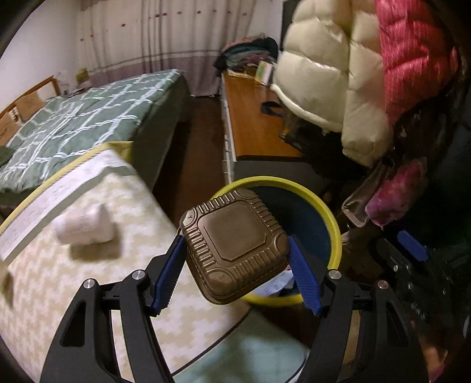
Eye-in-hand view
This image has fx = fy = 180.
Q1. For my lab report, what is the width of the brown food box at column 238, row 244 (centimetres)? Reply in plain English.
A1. Edge to edge, the brown food box at column 238, row 244 spans 6.3 cm.

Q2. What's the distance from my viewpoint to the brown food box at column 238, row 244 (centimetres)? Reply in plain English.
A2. The range from the camera to the brown food box at column 238, row 244 is 10.3 cm.

